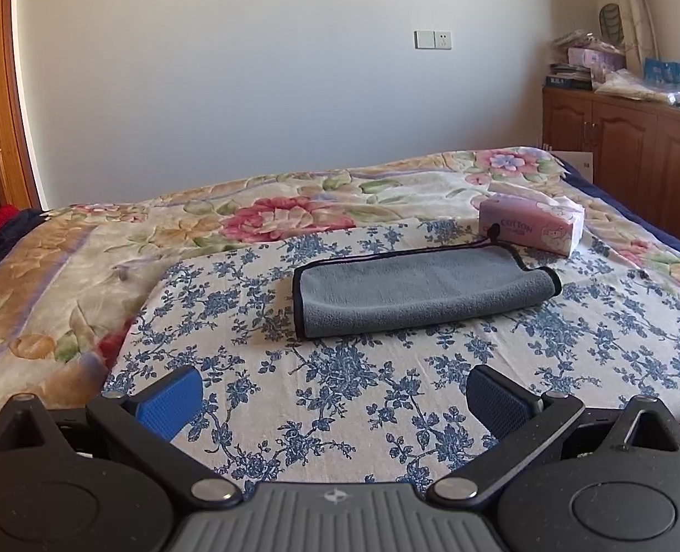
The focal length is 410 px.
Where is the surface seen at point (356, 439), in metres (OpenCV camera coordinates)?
(0.012, 0.122, 0.289)

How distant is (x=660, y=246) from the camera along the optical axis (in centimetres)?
60.2

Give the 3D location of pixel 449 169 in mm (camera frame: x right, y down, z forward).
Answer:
(287, -280, 1028)

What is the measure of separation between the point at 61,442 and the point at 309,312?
342mm

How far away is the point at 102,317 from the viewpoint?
1.711 feet

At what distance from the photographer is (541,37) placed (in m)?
1.61

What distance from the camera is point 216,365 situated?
1.261ft

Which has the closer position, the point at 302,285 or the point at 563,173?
the point at 302,285

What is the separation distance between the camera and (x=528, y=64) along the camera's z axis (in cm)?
167.4

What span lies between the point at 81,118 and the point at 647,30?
2605mm

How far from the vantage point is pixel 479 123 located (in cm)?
179.1

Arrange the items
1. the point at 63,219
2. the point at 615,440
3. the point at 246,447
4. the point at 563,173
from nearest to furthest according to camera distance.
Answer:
the point at 615,440, the point at 246,447, the point at 63,219, the point at 563,173

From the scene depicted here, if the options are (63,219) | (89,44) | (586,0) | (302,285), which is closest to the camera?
(302,285)

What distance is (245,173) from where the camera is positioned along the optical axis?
176.7cm

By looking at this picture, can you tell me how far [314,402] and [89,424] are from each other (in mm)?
261

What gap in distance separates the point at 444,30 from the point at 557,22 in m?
0.66

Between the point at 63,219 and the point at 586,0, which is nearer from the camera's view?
the point at 63,219

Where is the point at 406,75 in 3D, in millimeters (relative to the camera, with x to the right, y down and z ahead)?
(296, -889, 1660)

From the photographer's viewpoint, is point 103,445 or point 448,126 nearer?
point 103,445

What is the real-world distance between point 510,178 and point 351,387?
33.42 inches

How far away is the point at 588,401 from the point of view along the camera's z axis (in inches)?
11.42

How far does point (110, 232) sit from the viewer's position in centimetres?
79.7

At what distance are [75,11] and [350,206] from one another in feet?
5.41
